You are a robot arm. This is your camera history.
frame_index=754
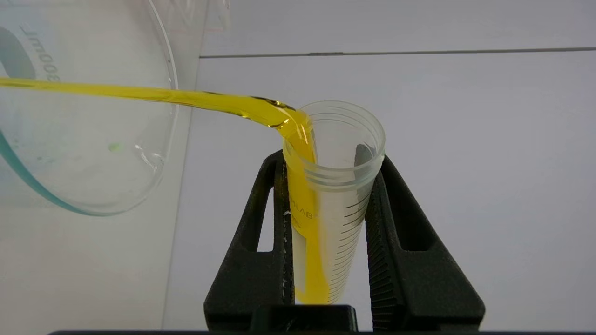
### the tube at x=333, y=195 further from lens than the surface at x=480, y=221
no

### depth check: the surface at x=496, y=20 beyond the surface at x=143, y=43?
yes

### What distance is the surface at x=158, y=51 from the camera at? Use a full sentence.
The distance between the lens and the surface at x=158, y=51 is 31.3 cm.

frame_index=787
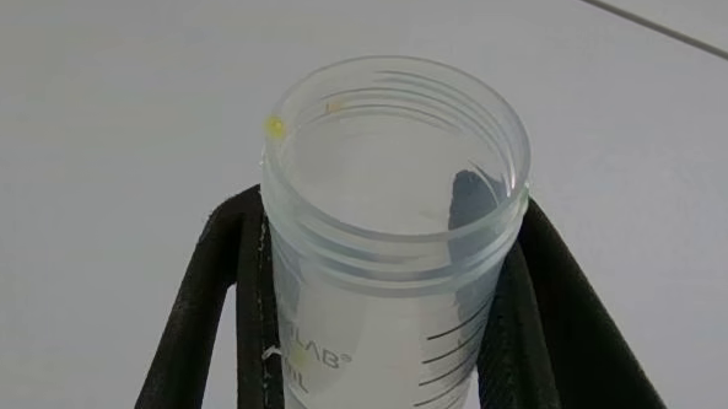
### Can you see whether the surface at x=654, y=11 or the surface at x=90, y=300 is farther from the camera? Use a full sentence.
Between the surface at x=90, y=300 and the surface at x=654, y=11, the one that lies farther from the camera is the surface at x=654, y=11.

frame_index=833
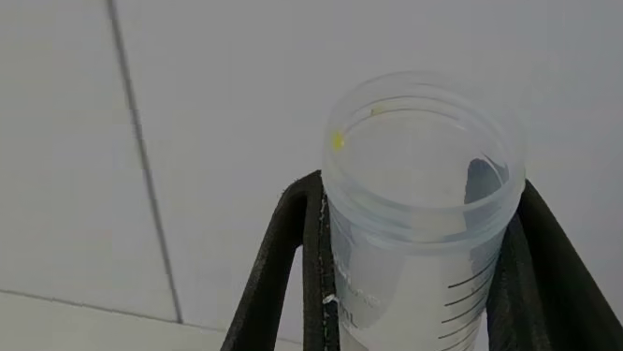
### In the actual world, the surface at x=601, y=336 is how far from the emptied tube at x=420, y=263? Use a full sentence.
From the surface at x=601, y=336 to the emptied tube at x=420, y=263 it is 4.0 cm.

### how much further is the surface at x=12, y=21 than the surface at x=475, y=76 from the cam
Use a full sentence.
The distance from the camera to the surface at x=12, y=21 minus the distance to the surface at x=475, y=76 comes out to 4.5 cm.

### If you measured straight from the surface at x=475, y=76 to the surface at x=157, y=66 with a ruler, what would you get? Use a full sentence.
The surface at x=157, y=66 lies at a distance from the surface at x=475, y=76 of about 16.9 cm.

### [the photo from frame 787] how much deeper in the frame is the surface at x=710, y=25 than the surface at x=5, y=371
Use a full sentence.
The additional distance from the camera to the surface at x=710, y=25, beyond the surface at x=5, y=371, is 16.5 cm.

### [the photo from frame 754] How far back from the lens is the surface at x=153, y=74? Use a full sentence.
The depth of the surface at x=153, y=74 is 30.3 cm.

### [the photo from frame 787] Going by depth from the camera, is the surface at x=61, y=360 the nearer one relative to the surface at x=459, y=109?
no

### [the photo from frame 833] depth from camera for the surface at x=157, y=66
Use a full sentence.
The photo places the surface at x=157, y=66 at a depth of 34.1 cm.

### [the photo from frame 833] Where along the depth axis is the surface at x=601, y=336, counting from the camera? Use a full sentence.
The scene depth at the surface at x=601, y=336 is 11.1 cm.

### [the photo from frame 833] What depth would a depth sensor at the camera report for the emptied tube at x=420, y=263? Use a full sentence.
As far as I can tell, the emptied tube at x=420, y=263 is 13.3 cm from the camera.

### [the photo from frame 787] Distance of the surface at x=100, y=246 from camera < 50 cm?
yes

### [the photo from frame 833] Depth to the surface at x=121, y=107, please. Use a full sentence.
In camera coordinates, the surface at x=121, y=107 has a depth of 36.4 cm.

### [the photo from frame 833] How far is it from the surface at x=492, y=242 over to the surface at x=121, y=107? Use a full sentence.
The distance separating the surface at x=492, y=242 and the surface at x=121, y=107 is roughly 27.9 cm.

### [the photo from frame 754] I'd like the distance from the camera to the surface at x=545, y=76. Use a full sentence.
The distance between the lens and the surface at x=545, y=76 is 36.3 cm.

